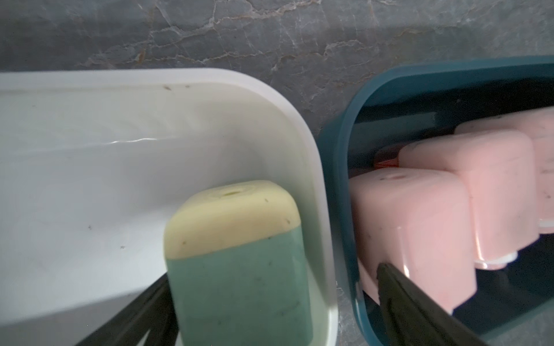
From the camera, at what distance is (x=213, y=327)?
7.0 centimetres

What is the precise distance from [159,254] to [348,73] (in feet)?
0.660

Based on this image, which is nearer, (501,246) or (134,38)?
(501,246)

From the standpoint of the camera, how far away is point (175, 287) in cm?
6.7

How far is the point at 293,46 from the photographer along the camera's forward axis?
15.9 centimetres

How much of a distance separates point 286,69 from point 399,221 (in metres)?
0.129

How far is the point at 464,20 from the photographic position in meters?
0.202

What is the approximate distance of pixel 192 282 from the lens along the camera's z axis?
2.68 inches

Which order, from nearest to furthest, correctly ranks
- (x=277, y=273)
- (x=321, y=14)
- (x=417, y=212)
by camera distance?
(x=277, y=273), (x=417, y=212), (x=321, y=14)

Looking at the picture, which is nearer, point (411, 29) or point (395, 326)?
point (395, 326)

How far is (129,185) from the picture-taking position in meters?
0.130

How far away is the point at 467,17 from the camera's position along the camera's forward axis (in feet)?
0.666

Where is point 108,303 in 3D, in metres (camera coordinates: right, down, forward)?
(-0.114, 0.085, 0.129)

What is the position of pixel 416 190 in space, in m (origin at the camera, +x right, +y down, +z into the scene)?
(0.070, 0.011, 0.099)

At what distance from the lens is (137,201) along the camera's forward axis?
132 mm

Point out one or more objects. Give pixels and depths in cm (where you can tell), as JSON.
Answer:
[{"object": "white box", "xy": [149, 134], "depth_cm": 13.1}, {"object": "white bin", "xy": [180, 77]}]

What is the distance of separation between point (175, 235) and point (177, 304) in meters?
0.022

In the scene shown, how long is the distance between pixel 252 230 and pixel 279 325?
3.7 centimetres
